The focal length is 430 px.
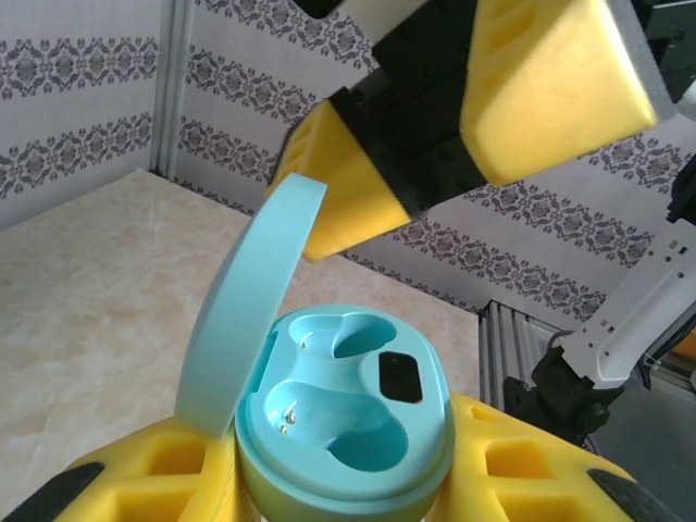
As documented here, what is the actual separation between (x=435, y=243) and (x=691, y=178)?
0.45 meters

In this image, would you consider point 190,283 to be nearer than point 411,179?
No

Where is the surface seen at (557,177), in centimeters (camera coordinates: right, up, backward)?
(35.8, 14.3, -70.2)

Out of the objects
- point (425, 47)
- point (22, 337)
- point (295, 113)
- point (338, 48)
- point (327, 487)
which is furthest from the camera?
point (295, 113)

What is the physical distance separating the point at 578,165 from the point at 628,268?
21.1cm

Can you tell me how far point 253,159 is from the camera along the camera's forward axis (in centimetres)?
83.6

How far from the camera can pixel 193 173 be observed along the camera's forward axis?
2.914ft

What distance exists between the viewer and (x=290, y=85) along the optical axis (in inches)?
29.49

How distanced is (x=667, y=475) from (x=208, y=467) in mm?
768

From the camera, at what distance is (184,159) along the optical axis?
34.56 inches

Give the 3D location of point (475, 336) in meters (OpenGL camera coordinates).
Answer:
(0.230, -0.123, -0.728)

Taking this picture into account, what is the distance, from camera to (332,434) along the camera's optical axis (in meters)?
0.08

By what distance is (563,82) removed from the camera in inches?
3.24

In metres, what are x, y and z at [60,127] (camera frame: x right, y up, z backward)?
(-0.412, 0.201, -0.622)

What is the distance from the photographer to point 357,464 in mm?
77

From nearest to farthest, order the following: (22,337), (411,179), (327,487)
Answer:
(327,487) < (411,179) < (22,337)

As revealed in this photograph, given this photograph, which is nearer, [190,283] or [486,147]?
[486,147]

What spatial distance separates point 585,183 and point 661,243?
0.32 m

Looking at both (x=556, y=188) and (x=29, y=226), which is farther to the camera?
(x=556, y=188)

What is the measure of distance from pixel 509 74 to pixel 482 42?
20 millimetres

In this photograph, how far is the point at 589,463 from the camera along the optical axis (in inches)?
2.49

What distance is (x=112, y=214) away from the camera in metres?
0.69

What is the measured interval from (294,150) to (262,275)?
0.10m
